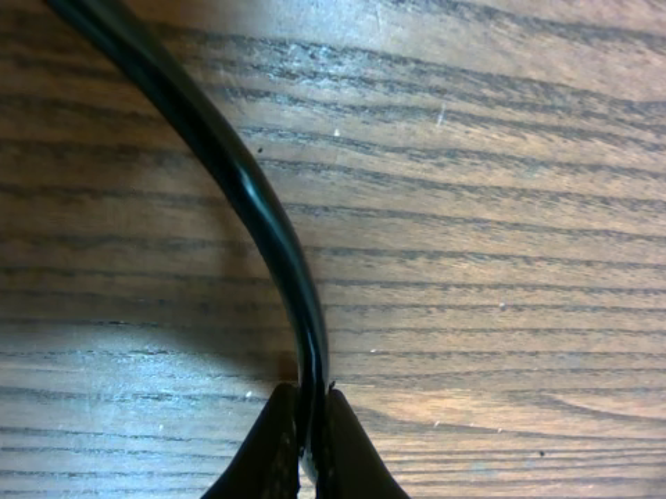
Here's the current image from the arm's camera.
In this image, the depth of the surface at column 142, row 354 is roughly 84 millimeters.
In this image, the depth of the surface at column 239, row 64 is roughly 66 millimeters.
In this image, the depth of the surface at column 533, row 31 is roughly 78 millimeters.
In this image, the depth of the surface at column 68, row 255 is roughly 72 millimeters.
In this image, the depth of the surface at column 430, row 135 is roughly 81 millimeters.
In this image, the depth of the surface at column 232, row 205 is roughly 74 millimeters.
